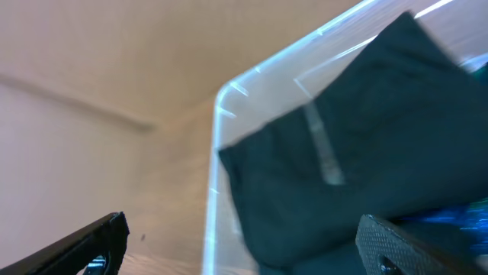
With 6.4 cm more along my pointing direction, would I still be short of the black cloth located at x=402, y=109? Answer: Yep
With 10 cm more along my pointing direction, would I still be short of the container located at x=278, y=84? Answer: Yep
Before approaching the container, how far must I move horizontally and vertically to be lined up? Roughly is fine. Answer: Needs 4 cm right and 0 cm up to point at the container.
Operator question: is the black cloth located at x=402, y=109 to the gripper's left in this view? Answer: Nope
